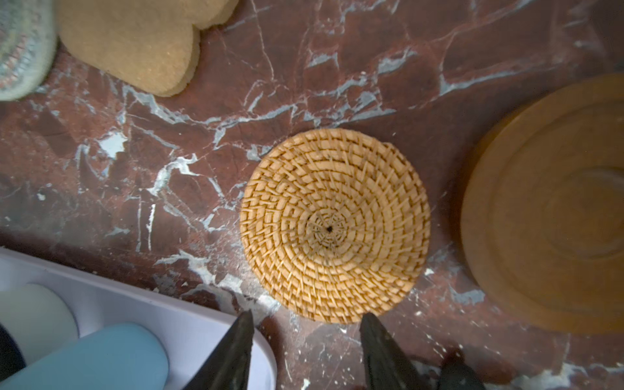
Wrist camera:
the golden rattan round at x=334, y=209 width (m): 0.11
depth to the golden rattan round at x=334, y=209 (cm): 12
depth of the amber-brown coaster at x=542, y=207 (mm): 101
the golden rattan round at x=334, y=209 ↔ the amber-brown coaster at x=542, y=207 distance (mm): 95
